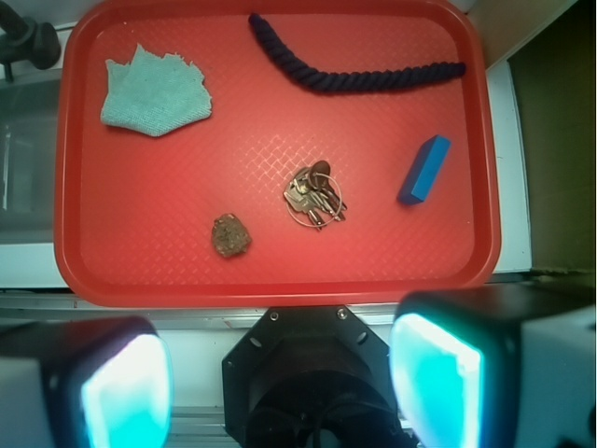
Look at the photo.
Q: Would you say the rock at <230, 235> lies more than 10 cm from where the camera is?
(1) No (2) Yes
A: (2)
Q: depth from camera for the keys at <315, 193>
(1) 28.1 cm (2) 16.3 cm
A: (1)
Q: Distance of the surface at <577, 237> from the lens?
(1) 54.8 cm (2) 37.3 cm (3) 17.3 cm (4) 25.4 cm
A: (4)
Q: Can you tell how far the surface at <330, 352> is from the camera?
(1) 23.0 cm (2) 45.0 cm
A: (1)
